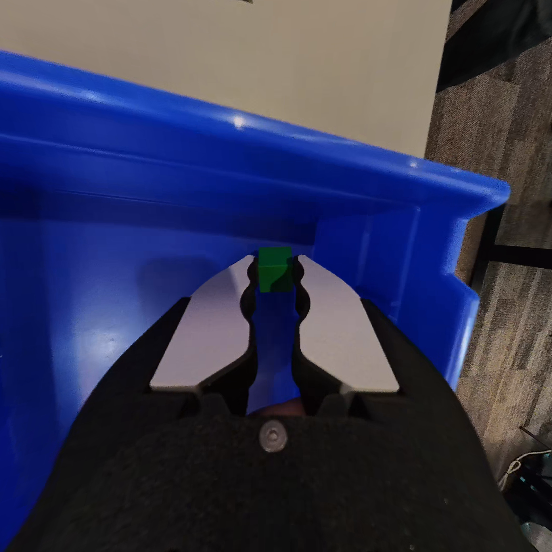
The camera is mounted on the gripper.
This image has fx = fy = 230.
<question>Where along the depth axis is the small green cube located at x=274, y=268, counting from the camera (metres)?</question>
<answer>Estimated at 0.129 m.</answer>
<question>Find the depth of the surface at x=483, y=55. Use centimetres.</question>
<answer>The surface at x=483, y=55 sits about 60.4 cm away.</answer>
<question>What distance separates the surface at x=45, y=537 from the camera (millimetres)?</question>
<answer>About 39 mm from the camera.</answer>
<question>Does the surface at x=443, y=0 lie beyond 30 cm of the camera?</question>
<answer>no</answer>
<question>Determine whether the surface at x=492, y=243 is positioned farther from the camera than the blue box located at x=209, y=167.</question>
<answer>yes</answer>
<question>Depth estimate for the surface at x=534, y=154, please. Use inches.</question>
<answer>Approximately 44.9 in.</answer>
